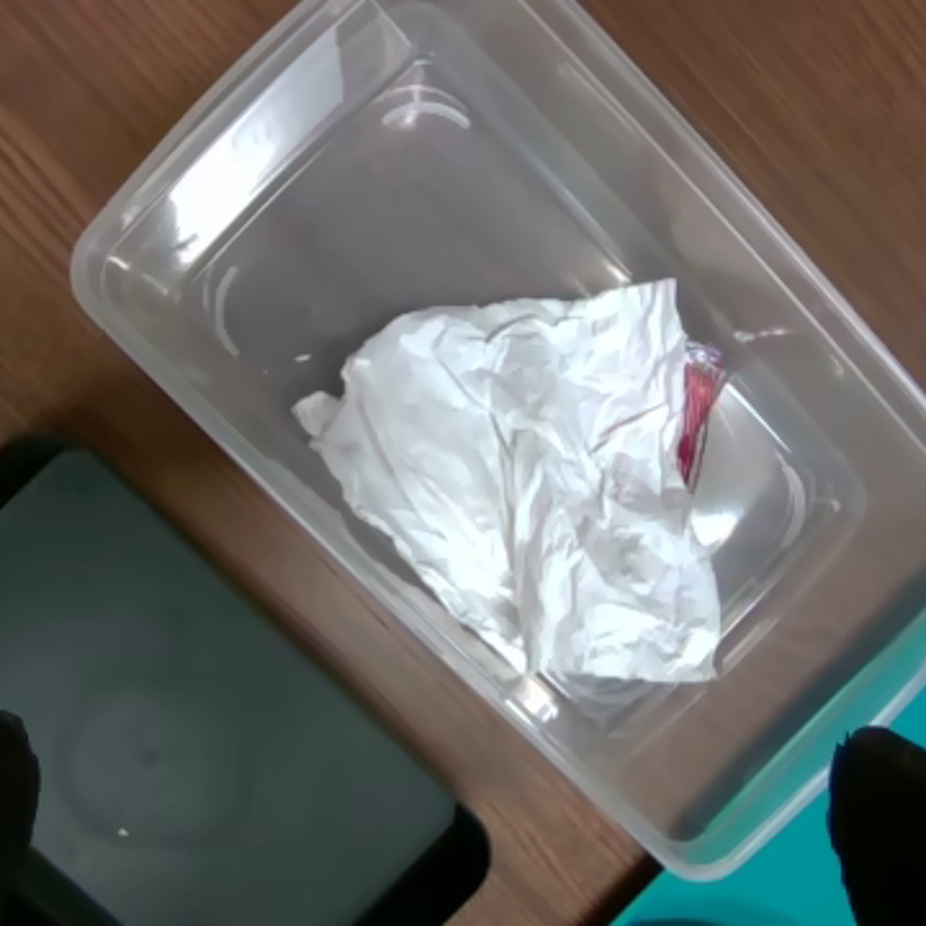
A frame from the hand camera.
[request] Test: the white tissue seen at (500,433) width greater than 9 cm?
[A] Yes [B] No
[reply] A
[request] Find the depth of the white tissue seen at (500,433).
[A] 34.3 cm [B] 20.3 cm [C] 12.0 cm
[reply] A
